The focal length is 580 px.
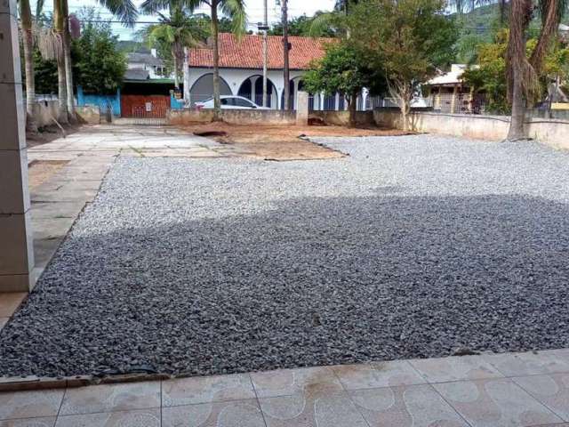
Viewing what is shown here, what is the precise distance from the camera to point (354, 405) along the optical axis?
2828mm

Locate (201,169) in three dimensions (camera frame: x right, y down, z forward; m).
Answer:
(-1.64, -0.87, 11.57)

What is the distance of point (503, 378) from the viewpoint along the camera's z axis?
3100 millimetres

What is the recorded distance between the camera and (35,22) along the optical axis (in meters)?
23.0

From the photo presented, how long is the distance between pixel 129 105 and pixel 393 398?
37.1m

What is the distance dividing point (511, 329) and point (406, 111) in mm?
21358

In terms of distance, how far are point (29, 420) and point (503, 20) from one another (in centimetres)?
1712

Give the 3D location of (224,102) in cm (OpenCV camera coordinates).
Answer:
(-319, -588, 3105)

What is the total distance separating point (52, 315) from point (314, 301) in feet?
5.81

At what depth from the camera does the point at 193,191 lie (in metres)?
8.93

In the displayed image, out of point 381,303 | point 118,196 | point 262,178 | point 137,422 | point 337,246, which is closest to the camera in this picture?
point 137,422

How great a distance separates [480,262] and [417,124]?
764 inches

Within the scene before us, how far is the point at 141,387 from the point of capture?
9.66ft

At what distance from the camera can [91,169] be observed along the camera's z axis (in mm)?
11516

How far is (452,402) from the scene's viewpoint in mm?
2859

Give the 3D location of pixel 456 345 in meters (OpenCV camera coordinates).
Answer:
(1.03, 0.79, 3.52)

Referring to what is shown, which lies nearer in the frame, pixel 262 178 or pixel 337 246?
pixel 337 246

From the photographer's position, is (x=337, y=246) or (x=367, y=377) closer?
(x=367, y=377)

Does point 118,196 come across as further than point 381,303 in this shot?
Yes

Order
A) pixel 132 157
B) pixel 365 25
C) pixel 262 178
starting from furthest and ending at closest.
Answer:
pixel 365 25
pixel 132 157
pixel 262 178

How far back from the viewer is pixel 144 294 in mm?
4250

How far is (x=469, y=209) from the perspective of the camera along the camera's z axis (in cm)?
763

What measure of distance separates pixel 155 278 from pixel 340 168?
7770mm
